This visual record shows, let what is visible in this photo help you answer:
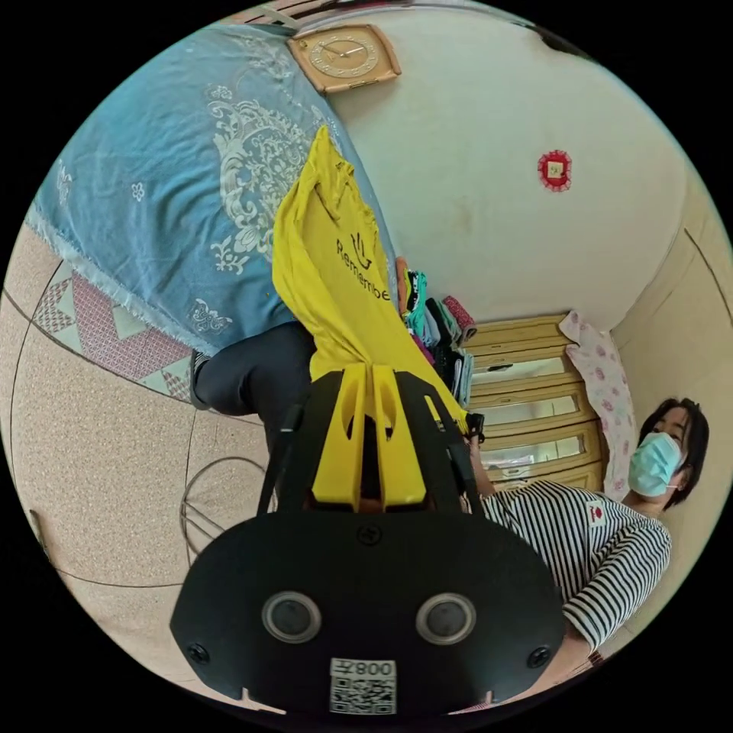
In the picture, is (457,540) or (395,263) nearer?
(457,540)

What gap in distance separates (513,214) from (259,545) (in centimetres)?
167.4

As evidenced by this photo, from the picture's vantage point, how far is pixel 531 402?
64.27 inches

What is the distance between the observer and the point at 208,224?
179 mm

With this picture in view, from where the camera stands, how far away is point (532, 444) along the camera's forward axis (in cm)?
149.9

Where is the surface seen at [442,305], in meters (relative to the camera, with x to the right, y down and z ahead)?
(0.582, -0.538, 1.608)

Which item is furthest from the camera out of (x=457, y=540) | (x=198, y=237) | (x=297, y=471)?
(x=198, y=237)

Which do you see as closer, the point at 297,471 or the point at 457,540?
the point at 457,540

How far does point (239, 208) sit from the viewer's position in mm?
189

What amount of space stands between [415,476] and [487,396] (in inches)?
79.88

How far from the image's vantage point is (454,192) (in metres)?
0.905

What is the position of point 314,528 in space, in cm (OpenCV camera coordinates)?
(-1.5, 4.2, 4.8)

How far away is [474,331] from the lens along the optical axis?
61.44 inches

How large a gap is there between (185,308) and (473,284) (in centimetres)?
187.6

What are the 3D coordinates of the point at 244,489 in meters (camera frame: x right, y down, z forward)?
(-0.520, 0.488, 0.729)

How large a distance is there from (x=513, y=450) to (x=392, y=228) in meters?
2.014

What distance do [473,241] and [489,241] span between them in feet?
0.378

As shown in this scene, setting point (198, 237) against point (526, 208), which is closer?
point (198, 237)

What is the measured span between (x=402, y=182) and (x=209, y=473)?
1615 millimetres

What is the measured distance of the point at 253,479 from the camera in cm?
78.4

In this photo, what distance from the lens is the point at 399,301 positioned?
1185mm

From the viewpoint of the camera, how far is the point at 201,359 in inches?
20.41

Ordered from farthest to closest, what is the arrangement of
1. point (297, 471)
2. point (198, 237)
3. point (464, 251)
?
point (464, 251) → point (198, 237) → point (297, 471)
